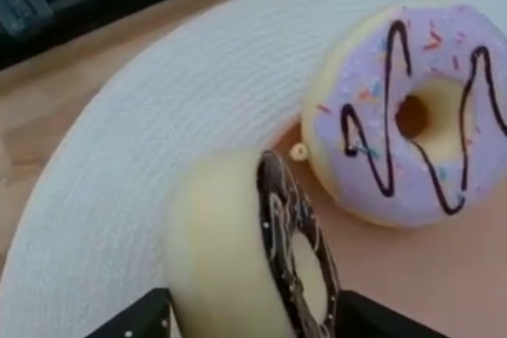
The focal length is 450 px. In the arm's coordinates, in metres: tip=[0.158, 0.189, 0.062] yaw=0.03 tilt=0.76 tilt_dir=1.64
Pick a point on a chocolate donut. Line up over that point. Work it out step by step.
Chocolate donut: pixel (280, 301)
Spot straight below the gripper: (255, 314)
Gap right in the image ≈ 0.004 m
Gap up in the image ≈ -0.001 m
Image right, in the arm's axes = (cos(yaw), sin(yaw)) = (cos(0.03), sin(0.03)) = (1.000, 0.030)
Image up, in the arm's axes = (-sin(yaw), cos(yaw)) = (-0.030, 1.000)
Move = gap right * image right + gap up * image up = 0.004 * (1.000, 0.030) + (-0.001) * (-0.030, 1.000) = (0.004, -0.001) m
New position = tip + move = (0.158, 0.189) + (0.004, -0.001) = (0.162, 0.188) m
Distance to move = sqrt(0.004^2 + (-0.001)^2) = 0.004 m
Lined up before the move (within 0.02 m)? 0.004 < 0.02, so yes
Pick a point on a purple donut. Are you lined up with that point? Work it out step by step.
Purple donut: pixel (418, 109)
Spot straight below the gripper: (255, 314)
Gap right in the image ≈ 0.064 m
Gap up in the image ≈ 0.082 m
Image right, in the arm's axes = (cos(yaw), sin(yaw)) = (cos(0.03), sin(0.03)) = (1.000, 0.030)
Image up, in the arm's axes = (-sin(yaw), cos(yaw)) = (-0.030, 1.000)
Move = gap right * image right + gap up * image up = 0.064 * (1.000, 0.030) + 0.082 * (-0.030, 1.000) = (0.062, 0.084) m
New position = tip + move = (0.158, 0.189) + (0.062, 0.084) = (0.220, 0.273) m
Distance to move = sqrt(0.062^2 + 0.084^2) = 0.104 m
Lined up (within 0.02 m)? 0.104 >= 0.02, so no
